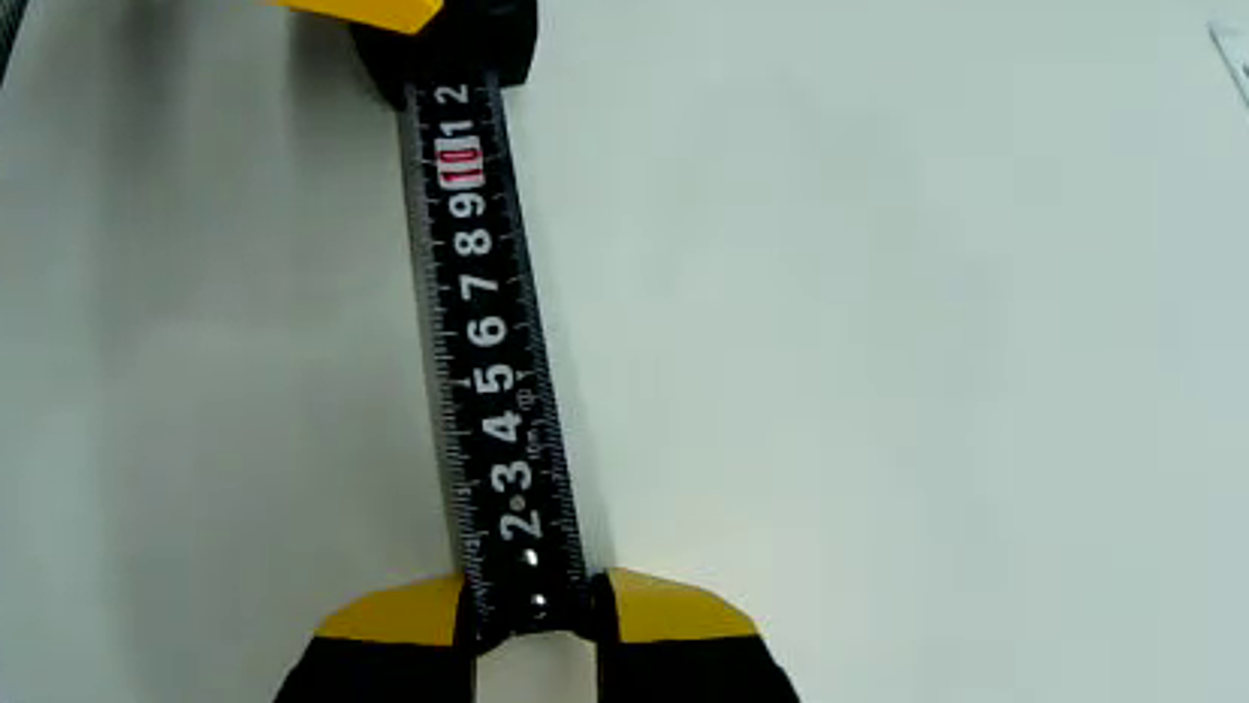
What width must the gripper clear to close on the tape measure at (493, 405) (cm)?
2.3 cm, roughly.
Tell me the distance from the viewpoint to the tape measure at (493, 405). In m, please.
Roughly 0.122 m.
